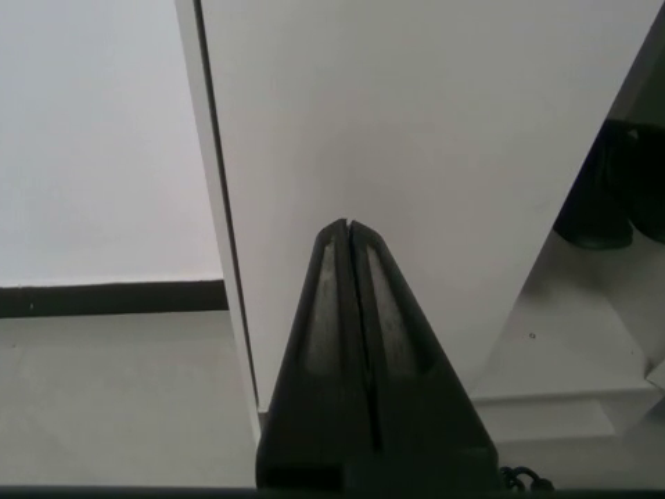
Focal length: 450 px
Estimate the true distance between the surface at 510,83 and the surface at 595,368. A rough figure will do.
About 51 cm apart.
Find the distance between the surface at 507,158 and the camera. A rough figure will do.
Approximately 35 cm.
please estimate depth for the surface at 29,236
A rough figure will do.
That's 72 cm.
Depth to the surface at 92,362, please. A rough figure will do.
I'd estimate 78 cm.
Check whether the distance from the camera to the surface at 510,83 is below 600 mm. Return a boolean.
True
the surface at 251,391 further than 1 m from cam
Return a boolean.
False
